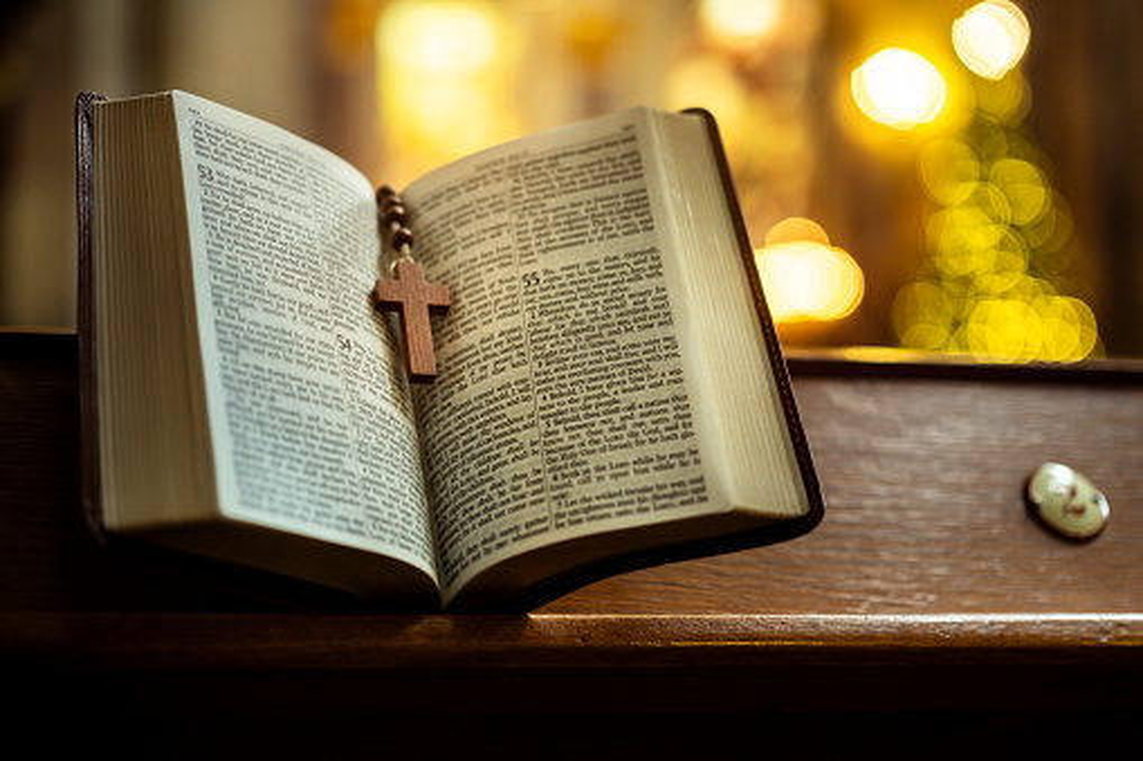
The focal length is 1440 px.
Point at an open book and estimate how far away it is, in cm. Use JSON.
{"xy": [515, 402], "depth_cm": 52.1}
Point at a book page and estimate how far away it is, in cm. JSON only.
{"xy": [553, 349], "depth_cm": 52.8}
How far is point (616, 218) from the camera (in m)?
0.56
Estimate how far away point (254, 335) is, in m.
0.49
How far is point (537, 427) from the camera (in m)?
0.51
